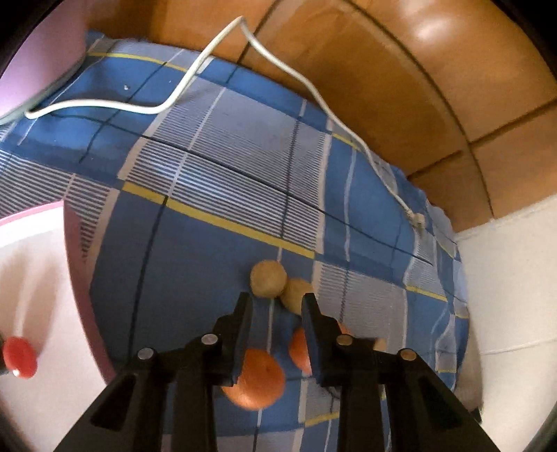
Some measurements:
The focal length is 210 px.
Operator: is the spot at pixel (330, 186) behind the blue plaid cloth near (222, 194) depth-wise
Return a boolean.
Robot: true
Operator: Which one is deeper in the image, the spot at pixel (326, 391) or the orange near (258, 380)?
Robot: the spot at pixel (326, 391)
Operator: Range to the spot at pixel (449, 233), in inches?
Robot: 17.1 in
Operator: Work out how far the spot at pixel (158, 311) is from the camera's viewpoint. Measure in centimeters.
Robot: 10.9 cm
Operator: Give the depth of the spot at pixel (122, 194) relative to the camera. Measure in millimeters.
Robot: 111 mm
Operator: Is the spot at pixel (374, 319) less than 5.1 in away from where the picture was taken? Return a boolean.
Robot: false
